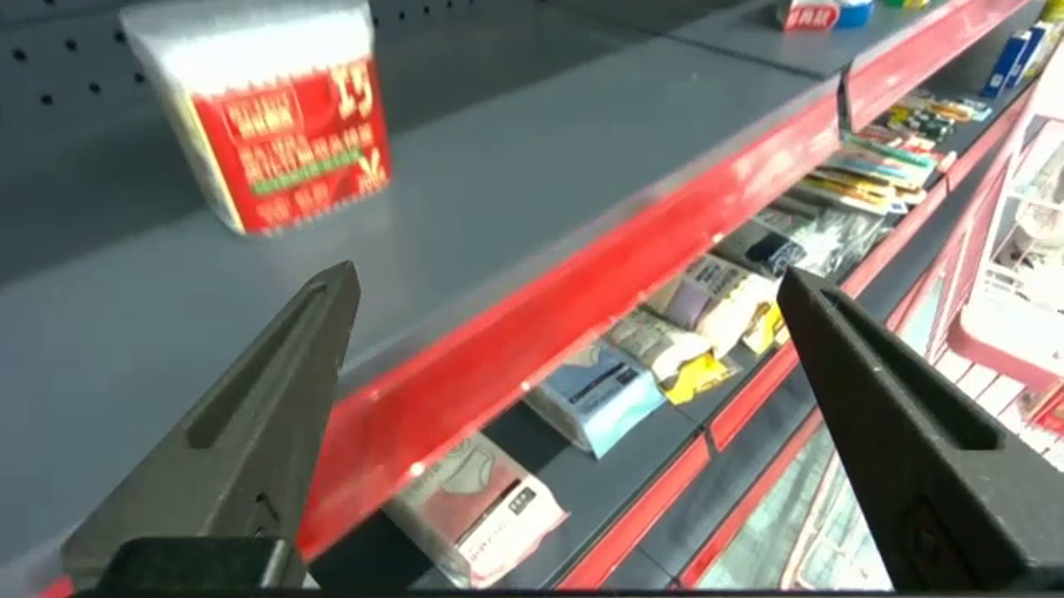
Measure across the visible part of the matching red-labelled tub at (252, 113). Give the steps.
Physical size ~ 8.4 cm
Edges: (174, 125), (380, 96)
Size in the image = sqrt((380 - 174)**2 + (125 - 96)**2) = 208 px
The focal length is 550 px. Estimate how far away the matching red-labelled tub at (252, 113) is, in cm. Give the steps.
Distance = focal length * physical size / size in the image = 550 * 8.4 / 208 = 22.2 cm
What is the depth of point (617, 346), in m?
0.705
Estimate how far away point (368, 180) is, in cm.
26.3
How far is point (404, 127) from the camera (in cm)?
33.5
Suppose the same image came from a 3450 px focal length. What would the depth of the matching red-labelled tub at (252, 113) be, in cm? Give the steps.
Distance = focal length * physical size / size in the image = 3450 * 8.4 / 208 = 139.3 cm
